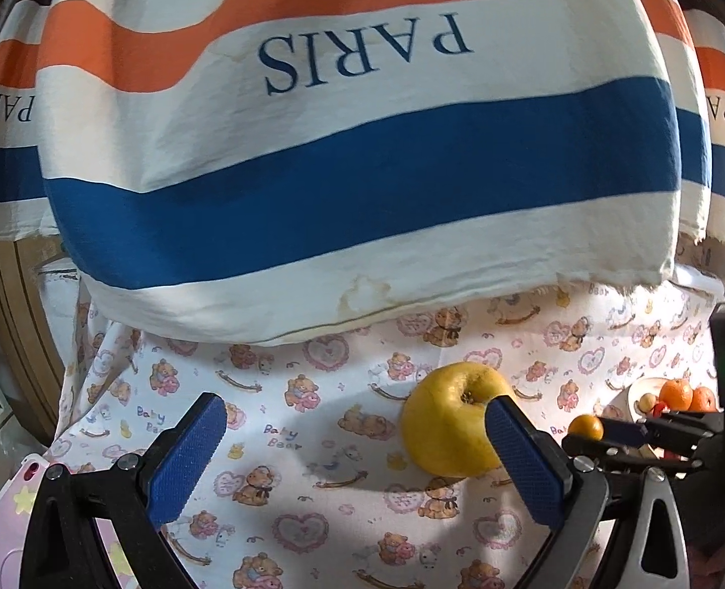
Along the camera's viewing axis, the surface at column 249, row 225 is 6 inches out.
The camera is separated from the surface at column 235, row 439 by 9 inches.
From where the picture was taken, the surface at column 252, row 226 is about 6 inches away.
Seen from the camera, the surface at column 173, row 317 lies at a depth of 6 inches.
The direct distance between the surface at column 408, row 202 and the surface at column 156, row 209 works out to 6 inches.
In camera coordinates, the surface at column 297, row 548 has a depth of 5 inches.
